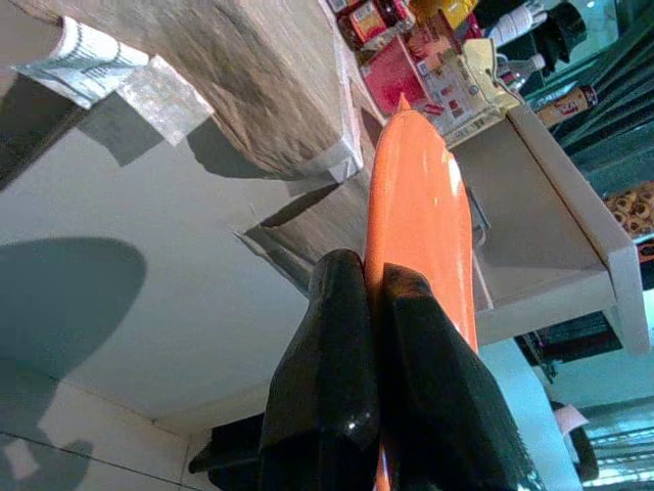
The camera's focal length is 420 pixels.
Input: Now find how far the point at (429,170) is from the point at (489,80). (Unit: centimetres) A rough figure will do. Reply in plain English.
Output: Straight-line distance, the point at (489,80) to the point at (429,170): 70 cm.
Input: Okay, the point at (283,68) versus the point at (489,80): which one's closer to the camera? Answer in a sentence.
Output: Comparing the point at (283,68) with the point at (489,80), the nearer to the camera is the point at (283,68).
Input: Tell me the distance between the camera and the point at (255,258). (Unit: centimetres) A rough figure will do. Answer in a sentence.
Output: The point at (255,258) has a depth from the camera of 57 cm.
